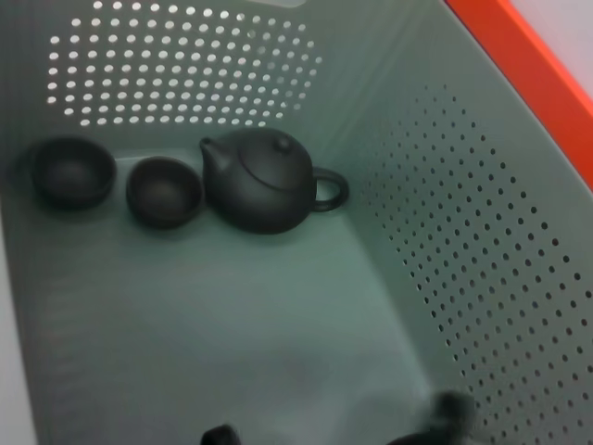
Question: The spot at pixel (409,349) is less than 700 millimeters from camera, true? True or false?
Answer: true

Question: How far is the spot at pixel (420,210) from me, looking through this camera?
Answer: The depth of the spot at pixel (420,210) is 368 millimeters.

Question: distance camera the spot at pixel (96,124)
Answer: From where the picture was taken, the spot at pixel (96,124) is about 352 millimeters away.

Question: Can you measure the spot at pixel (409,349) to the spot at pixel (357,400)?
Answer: Measured point to point, the spot at pixel (409,349) and the spot at pixel (357,400) are 58 millimeters apart.

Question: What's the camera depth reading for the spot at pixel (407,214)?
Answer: The z-distance from the camera to the spot at pixel (407,214) is 379 millimeters.

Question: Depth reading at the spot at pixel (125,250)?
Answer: The spot at pixel (125,250) is at a depth of 348 millimeters.

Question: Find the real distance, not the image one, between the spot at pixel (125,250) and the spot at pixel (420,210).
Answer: Taking depth into account, the spot at pixel (125,250) and the spot at pixel (420,210) are 189 millimeters apart.

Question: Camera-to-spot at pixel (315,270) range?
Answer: The camera sees the spot at pixel (315,270) at a depth of 396 millimeters.

